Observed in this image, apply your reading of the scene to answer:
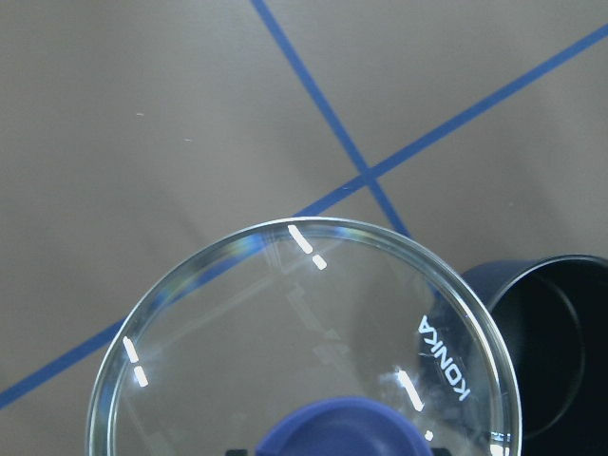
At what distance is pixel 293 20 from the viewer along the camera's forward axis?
0.37 meters

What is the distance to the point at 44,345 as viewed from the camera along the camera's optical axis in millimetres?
323

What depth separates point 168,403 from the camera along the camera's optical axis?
216 mm

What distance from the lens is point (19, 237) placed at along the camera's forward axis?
12.72 inches

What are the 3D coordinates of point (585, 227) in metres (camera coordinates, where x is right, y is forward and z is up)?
(0.262, 0.410, 0.002)

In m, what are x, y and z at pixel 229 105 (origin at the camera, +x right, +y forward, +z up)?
(-0.060, 0.355, 0.100)

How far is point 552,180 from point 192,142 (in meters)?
0.32

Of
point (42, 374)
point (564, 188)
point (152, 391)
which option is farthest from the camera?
point (564, 188)

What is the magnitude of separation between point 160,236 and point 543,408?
35.9 centimetres

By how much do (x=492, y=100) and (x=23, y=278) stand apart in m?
0.41

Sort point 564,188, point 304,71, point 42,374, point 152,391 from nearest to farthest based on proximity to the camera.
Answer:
1. point 152,391
2. point 42,374
3. point 304,71
4. point 564,188

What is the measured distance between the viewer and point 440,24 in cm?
39.3

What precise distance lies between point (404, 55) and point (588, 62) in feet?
0.62

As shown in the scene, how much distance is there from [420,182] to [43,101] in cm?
30.6

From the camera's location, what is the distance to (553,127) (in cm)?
40.9

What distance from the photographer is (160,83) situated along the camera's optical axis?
34.6cm

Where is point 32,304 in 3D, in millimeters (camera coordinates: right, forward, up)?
(-199, 323, -55)

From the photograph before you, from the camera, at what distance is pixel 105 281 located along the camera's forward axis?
0.33m

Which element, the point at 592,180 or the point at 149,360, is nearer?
the point at 149,360

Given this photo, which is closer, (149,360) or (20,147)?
(149,360)

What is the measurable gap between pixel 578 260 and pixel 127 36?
376mm

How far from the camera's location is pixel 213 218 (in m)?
0.35

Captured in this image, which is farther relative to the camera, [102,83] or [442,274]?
[102,83]
